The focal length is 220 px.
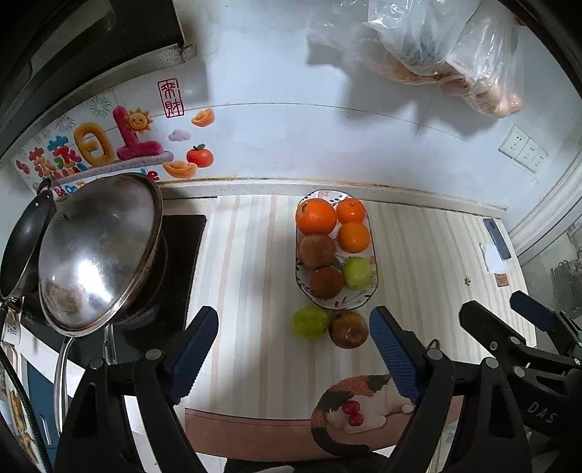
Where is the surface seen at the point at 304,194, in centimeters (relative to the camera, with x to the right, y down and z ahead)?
(2.9, -12.3, 51.9)

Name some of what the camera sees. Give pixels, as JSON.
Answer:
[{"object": "pan", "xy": [26, 247]}, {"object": "wok lid", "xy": [98, 251]}]

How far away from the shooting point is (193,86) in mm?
276

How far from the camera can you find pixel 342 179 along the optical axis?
492mm

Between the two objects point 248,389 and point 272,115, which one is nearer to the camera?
point 248,389

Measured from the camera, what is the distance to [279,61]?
9.99 inches

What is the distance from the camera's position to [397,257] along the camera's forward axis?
0.46 m

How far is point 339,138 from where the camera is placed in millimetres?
392

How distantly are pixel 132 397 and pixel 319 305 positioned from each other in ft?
1.35

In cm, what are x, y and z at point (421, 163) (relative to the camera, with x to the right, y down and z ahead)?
(29.9, -19.2, 42.8)

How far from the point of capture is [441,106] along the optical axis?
29.0 centimetres

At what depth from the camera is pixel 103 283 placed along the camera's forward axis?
0.22 meters

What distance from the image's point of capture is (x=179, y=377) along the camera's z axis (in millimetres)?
67

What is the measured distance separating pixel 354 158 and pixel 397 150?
98 millimetres

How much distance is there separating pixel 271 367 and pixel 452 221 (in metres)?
0.60

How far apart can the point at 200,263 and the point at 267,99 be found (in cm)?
33.4

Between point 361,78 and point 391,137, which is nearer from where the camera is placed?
point 361,78

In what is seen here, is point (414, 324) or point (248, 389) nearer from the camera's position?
point (248, 389)
